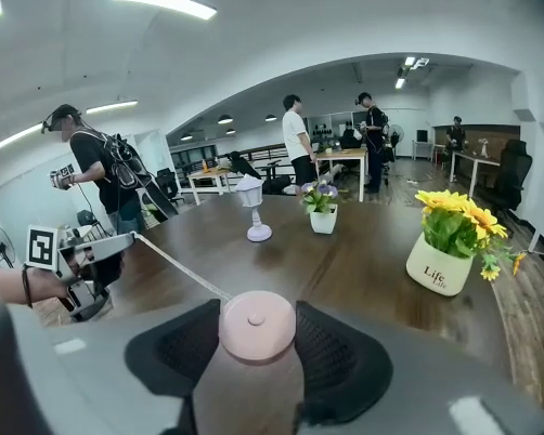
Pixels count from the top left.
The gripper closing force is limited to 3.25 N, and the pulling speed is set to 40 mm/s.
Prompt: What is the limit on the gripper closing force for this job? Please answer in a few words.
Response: 3.25 N.

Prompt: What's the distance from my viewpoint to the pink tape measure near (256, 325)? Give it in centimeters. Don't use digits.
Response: Nine centimetres.

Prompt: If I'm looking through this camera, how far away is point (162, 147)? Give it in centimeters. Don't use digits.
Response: Four hundred eleven centimetres.

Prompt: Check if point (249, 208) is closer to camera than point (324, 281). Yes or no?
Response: No.

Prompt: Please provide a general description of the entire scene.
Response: A gripper holds a round pink object with a pale strip extending from it toward another device at the left, above a dark brown table. On the table are a small white lamp-like ornament and two pots of flowers. Several people, desks and chairs are visible in the large room behind it.

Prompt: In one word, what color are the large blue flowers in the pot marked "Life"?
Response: Yellow.

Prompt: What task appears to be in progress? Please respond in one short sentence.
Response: A round tape measure appears to be being pulled open above a table.

